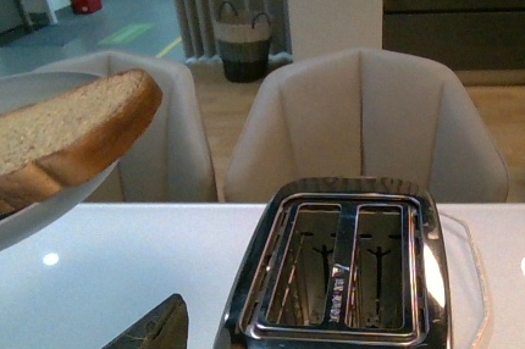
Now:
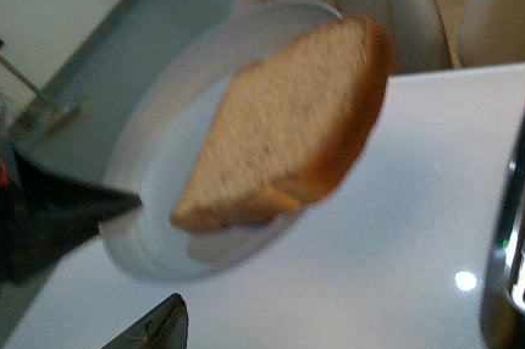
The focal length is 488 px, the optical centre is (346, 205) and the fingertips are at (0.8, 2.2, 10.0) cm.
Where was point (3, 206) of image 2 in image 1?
out of view
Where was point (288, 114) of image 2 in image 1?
[60, 125]
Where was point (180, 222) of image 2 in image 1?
out of view
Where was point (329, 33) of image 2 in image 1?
[109, 80]
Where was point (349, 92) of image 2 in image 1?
[124, 102]
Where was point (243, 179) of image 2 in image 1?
out of view
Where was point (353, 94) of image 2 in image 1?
[127, 104]
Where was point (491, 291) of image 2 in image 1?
[227, 324]
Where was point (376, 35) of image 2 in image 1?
[151, 80]
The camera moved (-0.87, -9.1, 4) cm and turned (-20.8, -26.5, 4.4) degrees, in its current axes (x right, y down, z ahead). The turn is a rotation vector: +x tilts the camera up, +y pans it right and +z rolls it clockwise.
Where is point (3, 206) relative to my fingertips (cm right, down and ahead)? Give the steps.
Same point in image 1: out of view, so can't triangulate
Depth ≈ 25.8 cm
Right of the camera ≈ -18.4 cm
Down from the camera ≈ 0.1 cm
Offset = (right, down, depth) − fingertips = (-18.4, 0.1, 25.8) − (0.8, 2.2, 10.0) = (-19.2, -2.1, 15.8) cm
Would closing now pinch that exact spot? no
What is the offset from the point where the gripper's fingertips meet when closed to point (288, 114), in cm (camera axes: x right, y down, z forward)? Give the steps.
Same point in image 1: (60, 125)
Lens distortion: small
Corrected for the turn = (60, 125) rotated by (20.8, 26.5, -4.4) degrees = (287, -37)
Parallax in y = -37 − 114 = -151 px
Pixels from centre = -37 − 205 = -242 px
Depth = (focal length × move down − pixels from centre × move ahead) ÷ parallax = (488 × (-9.1) − (-242) × 4) ÷ (-151) = (-4440.8 − (-968)) ÷ (-151) = -3472.8 ÷ (-151) = 23.0 cm
Right of the camera = (x − centre x) × depth ÷ focal length = (288 − 346) × 23.0 ÷ 488 = -2.7 cm
Down from the camera = (y − centre y) × depth ÷ focal length = (114 − 205) × 23.0 ÷ 488 = -4.3 cm
Offset = (right, down, depth) − fingertips = (-2.7, -4.3, 23.0) − (0.8, 2.2, 10.0) = (-3.5, -6.5, 13.0) cm
Would closing now pinch that exact spot? no
